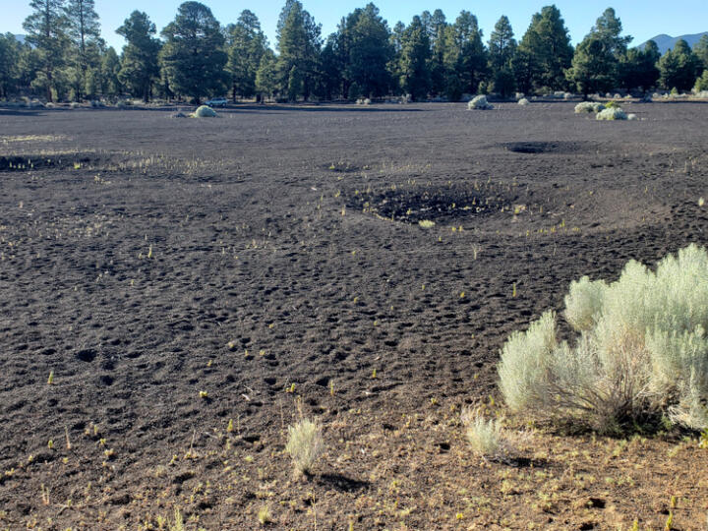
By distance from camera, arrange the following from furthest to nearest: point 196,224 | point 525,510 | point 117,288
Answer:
point 196,224 > point 117,288 > point 525,510

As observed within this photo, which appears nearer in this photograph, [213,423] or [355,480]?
[355,480]

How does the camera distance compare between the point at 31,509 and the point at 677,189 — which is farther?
the point at 677,189

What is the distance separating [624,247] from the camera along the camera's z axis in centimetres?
850

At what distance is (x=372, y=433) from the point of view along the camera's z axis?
3.93 metres

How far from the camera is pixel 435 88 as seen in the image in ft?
234

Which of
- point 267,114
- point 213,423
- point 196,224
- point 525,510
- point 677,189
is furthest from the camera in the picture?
point 267,114

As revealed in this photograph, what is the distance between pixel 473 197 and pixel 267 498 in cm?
981

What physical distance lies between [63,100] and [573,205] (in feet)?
242

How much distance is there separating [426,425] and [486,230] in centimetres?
636

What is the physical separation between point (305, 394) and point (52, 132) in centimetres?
2642

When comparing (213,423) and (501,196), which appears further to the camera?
(501,196)

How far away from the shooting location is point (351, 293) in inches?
269

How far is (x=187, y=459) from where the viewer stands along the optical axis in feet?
11.7

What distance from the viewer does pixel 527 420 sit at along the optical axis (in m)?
4.00

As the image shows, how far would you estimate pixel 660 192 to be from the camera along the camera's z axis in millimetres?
11859

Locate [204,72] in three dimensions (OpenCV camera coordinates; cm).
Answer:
(-1605, -2064, 5961)

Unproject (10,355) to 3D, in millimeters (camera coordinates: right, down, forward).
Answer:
(-3095, 811, 4904)

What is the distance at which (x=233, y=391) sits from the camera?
4486 mm

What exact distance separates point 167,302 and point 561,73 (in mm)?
73956

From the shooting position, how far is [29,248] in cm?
823

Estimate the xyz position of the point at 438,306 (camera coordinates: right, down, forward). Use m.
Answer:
(0.94, 0.46, 6.49)

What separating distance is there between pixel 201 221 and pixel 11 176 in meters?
7.04
